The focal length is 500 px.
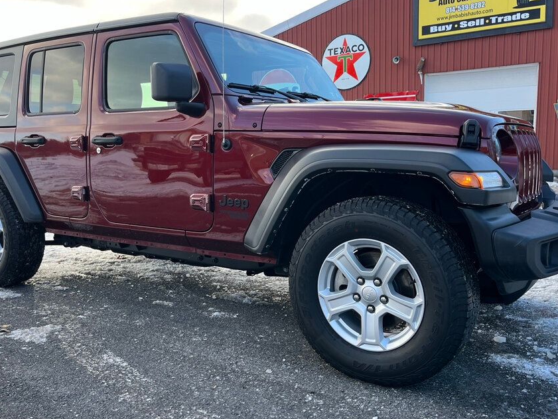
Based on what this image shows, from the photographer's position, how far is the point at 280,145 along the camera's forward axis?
2.67m

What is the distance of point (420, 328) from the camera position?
2304 millimetres

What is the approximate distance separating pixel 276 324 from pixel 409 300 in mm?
1170

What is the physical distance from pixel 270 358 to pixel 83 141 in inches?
76.2

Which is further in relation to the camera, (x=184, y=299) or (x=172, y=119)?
(x=184, y=299)

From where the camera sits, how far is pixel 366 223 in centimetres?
238

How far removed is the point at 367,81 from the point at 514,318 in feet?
41.2

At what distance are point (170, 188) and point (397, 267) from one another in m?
1.44

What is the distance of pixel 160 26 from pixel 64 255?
320 centimetres

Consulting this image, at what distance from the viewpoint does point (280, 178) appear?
265 cm

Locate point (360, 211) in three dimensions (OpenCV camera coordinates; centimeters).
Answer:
(39, 1, 243)

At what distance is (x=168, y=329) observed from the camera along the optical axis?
3184mm

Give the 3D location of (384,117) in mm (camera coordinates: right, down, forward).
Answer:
(505, -439, 2413)

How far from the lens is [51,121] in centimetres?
363

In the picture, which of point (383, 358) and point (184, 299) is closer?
point (383, 358)

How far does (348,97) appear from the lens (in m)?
16.1

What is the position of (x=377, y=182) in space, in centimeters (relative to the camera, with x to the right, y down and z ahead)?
(54, -15, 276)

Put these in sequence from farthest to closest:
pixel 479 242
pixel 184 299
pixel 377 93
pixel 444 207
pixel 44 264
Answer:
1. pixel 377 93
2. pixel 44 264
3. pixel 184 299
4. pixel 444 207
5. pixel 479 242

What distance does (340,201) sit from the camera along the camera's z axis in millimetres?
2885

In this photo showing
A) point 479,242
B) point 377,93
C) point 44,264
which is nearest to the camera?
point 479,242

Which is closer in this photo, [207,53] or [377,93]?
[207,53]

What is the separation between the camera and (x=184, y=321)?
333 cm

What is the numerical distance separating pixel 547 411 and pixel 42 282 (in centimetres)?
382
